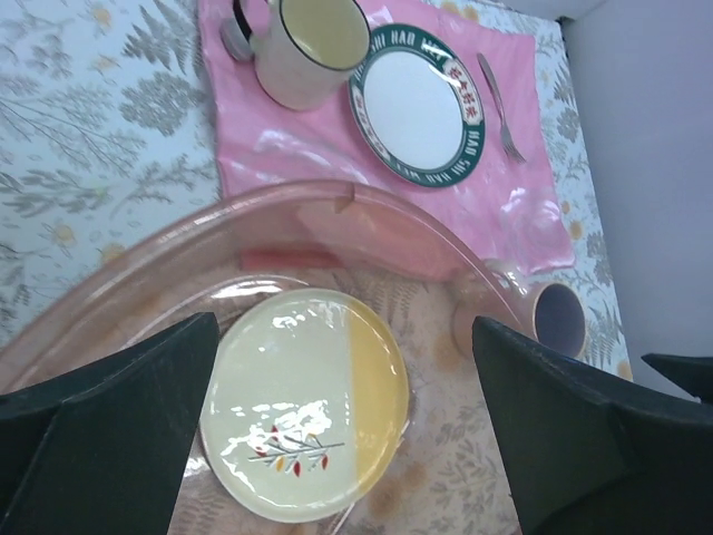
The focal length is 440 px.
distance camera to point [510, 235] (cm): 57.4
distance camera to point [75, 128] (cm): 34.9
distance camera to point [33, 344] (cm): 19.2
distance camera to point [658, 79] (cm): 65.0
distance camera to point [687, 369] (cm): 42.8
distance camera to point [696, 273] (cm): 63.7
